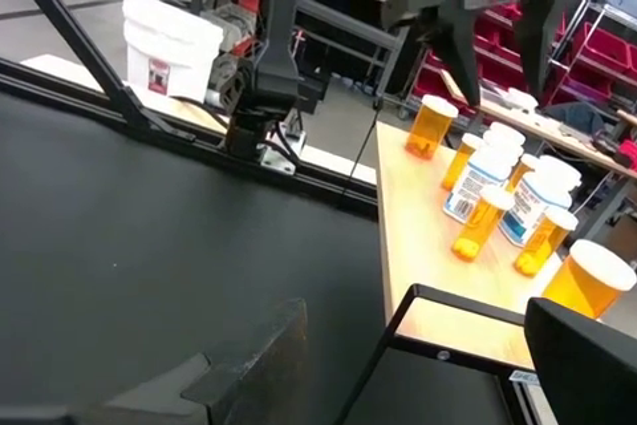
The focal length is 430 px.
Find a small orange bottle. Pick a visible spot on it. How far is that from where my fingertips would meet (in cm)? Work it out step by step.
Where the fingertips would meet: at (415, 313), depth ≈ 10.9 cm
Small orange bottle: at (496, 199), depth ≈ 33.0 cm
Ahead = object depth − fingertip depth = 33.0 − 10.9 = 22.1 cm
Right of the fingertips ≈ 8.4 cm
Down from the fingertips ≈ -5.0 cm
Distance = √(ahead² + right² + down²) = √(22.1² + 8.4² + (-5.0)²) = 24.2 cm
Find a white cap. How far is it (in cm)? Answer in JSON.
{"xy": [603, 264], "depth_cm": 29.2}
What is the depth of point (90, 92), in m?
0.603
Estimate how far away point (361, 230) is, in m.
0.628
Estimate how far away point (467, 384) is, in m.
0.455
